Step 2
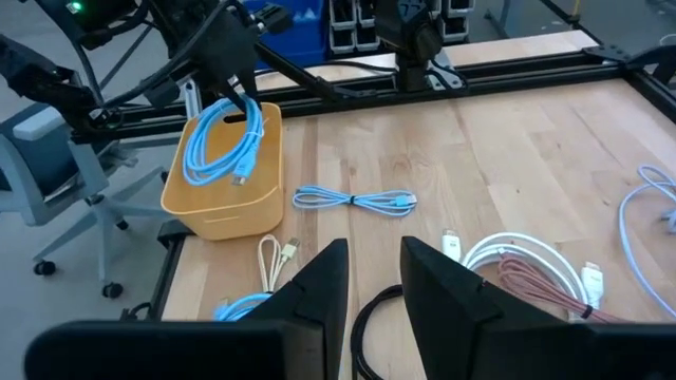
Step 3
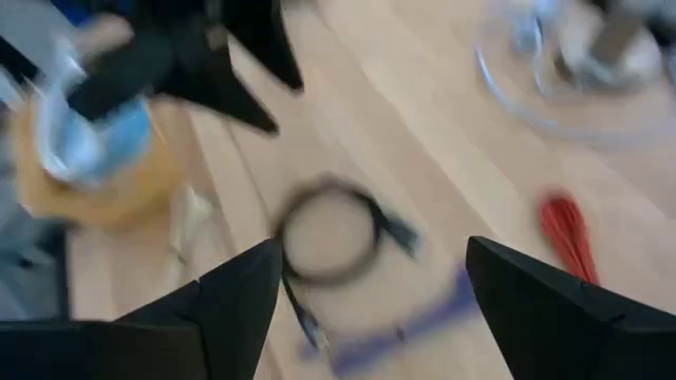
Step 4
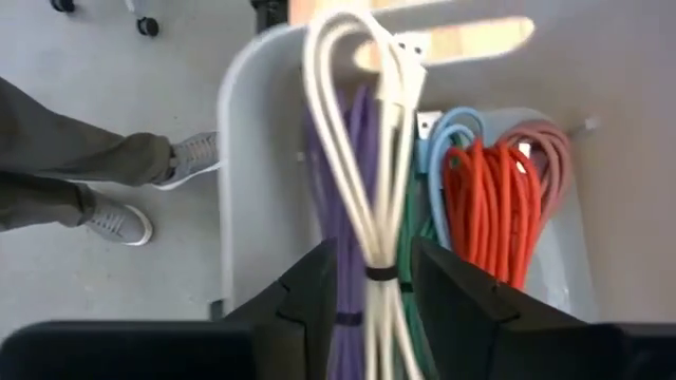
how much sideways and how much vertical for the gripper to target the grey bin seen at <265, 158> left: 3.7 centimetres, then up: 2.4 centimetres
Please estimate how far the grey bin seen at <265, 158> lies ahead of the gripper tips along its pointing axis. 2.3 centimetres
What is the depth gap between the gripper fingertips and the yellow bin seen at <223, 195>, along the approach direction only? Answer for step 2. 38.1 centimetres
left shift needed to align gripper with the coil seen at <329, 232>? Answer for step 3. yes
